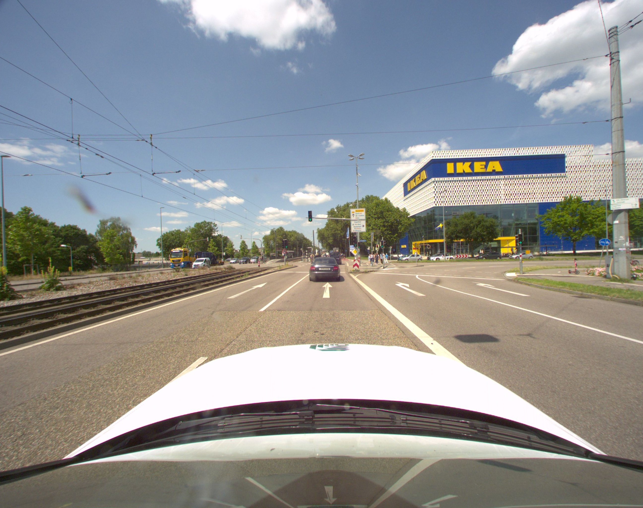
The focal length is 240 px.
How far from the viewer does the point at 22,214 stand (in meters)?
26.5

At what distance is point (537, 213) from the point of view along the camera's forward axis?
6189 centimetres

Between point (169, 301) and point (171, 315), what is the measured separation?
2.25 meters

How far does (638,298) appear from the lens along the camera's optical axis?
278 inches

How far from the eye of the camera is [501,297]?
27.0 ft

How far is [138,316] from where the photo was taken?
20.4 feet

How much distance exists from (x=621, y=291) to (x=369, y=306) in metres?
8.54

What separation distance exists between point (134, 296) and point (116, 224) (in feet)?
258

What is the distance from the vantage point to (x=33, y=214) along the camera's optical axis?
89.6 feet

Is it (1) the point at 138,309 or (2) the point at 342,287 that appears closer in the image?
(1) the point at 138,309

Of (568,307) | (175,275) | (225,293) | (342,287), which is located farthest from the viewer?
(175,275)

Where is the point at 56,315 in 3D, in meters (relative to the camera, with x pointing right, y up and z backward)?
(-8.41, -1.94, -7.51)

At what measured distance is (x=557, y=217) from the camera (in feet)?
186

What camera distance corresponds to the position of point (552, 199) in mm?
73211

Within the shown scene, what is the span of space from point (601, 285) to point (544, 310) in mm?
6920

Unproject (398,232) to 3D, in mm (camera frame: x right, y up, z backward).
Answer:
(19157, 5344, -63860)

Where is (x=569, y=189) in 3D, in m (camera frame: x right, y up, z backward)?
(74.16, 18.84, -73.26)

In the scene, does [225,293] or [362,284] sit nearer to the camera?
[225,293]

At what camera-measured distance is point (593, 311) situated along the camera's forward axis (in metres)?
6.06

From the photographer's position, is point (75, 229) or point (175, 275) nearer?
point (175, 275)

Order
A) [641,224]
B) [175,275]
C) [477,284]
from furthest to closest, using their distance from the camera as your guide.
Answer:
1. [641,224]
2. [175,275]
3. [477,284]

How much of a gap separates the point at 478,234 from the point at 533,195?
3780 cm

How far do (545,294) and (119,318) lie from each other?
44.3 feet
